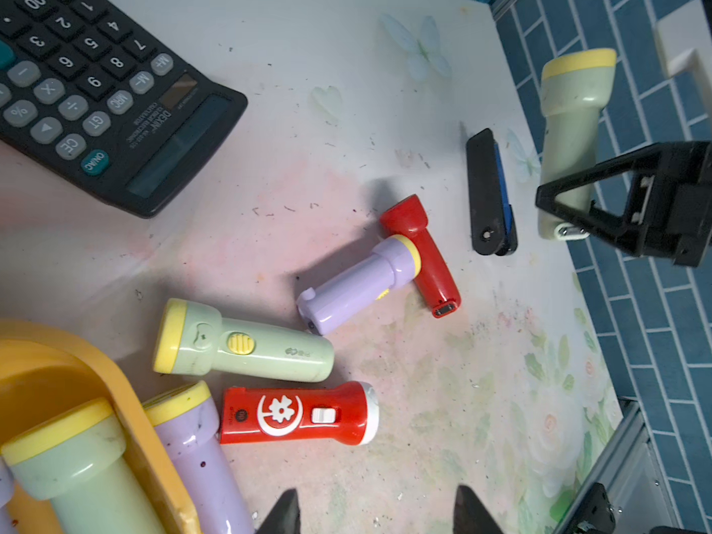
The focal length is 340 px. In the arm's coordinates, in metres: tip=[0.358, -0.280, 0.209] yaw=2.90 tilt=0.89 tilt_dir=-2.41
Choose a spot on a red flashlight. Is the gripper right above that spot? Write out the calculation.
Red flashlight: pixel (402, 220)
Where the gripper would land: (235, 429)
Gap right in the picture ≈ 0.135 m
Gap up in the picture ≈ 0.174 m
Picture right, in the arm's axes = (cos(yaw), sin(yaw)) = (cos(2.90), sin(2.90)) = (-0.971, 0.239)
Picture up, in the arm's axes = (-sin(yaw), cos(yaw)) = (-0.239, -0.971)
Move = gap right × picture right + gap up × picture up = 0.135 × (-0.971, 0.239) + 0.174 × (-0.239, -0.971) = (-0.173, -0.137) m
New position = tip + move = (0.358, -0.280) + (-0.173, -0.137) = (0.185, -0.417) m
Length of the move = √((-0.173)² + (-0.137)²) = 0.221 m
Lined up (within 0.02 m)? 0.221 ≥ 0.02, so no
